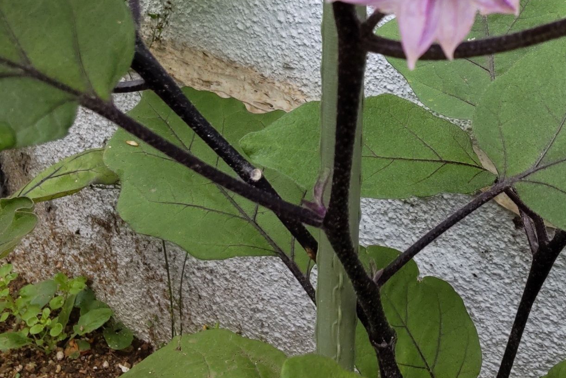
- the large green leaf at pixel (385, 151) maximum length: 9 centimeters
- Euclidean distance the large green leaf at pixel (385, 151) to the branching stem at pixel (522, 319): 8 centimeters
